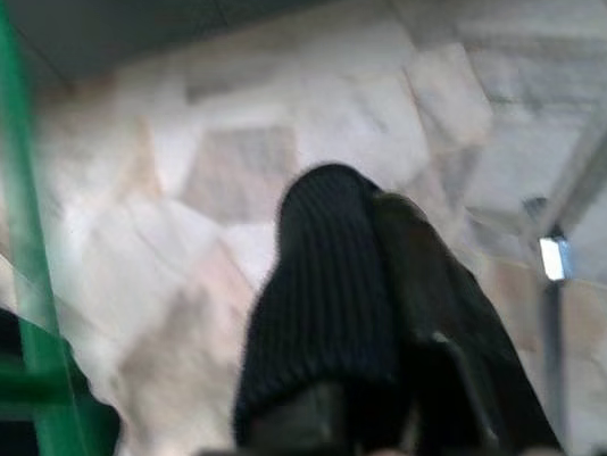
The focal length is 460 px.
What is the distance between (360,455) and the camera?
66 millimetres

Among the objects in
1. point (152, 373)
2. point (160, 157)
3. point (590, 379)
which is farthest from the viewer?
point (160, 157)

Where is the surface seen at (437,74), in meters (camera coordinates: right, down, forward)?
(0.281, -0.322, 0.966)

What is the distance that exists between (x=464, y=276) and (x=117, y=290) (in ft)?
3.07

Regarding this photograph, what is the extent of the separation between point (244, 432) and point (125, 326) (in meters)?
0.88

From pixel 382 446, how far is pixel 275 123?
39.41 inches

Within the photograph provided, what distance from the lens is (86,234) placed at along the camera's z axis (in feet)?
3.35

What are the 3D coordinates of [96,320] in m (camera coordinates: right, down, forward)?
(-0.411, 0.182, 0.898)

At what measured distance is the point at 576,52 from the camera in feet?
2.94

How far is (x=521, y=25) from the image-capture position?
966 mm

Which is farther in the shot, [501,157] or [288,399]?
[501,157]

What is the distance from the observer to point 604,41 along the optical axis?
0.89 metres

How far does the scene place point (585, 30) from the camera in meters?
0.92

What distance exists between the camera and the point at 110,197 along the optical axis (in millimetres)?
1063

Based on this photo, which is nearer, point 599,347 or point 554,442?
point 554,442

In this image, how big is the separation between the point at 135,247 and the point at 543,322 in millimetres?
787

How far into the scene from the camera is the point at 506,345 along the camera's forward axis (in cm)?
8.5

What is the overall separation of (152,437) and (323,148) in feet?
2.05

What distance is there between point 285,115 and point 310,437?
1.01m

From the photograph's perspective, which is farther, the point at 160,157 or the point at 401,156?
the point at 160,157

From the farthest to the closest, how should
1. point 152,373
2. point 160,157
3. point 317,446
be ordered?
point 160,157
point 152,373
point 317,446

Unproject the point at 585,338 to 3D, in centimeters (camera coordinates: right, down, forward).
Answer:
(40.3, 15.7, 64.8)

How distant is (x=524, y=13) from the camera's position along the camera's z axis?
3.220 ft
